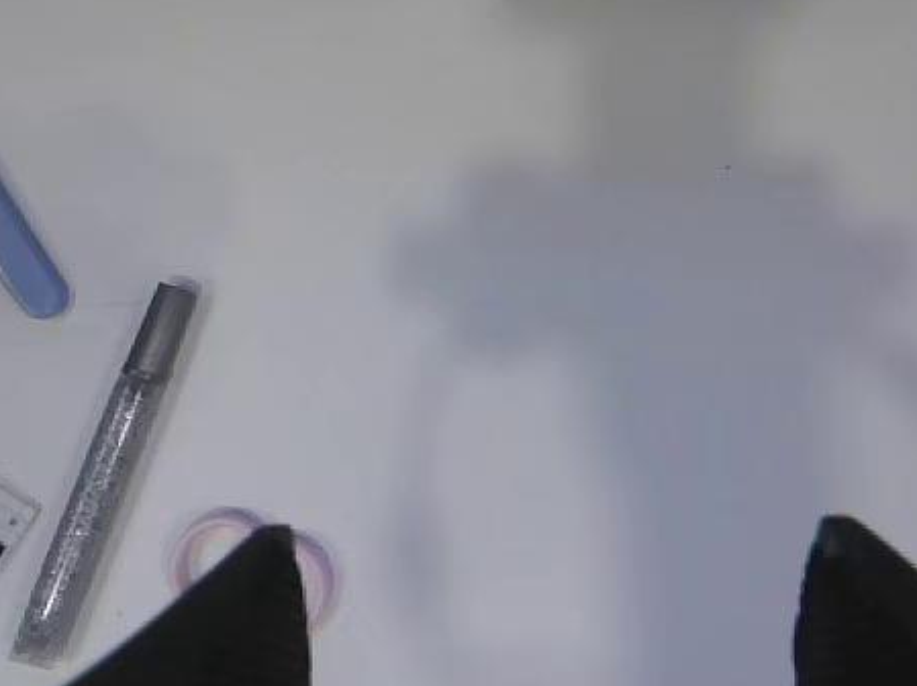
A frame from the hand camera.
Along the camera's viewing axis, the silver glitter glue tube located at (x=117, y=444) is 330 mm out.
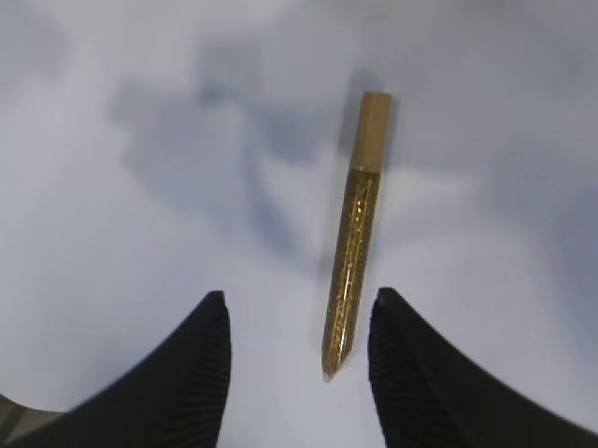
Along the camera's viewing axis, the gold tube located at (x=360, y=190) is 193 mm out.
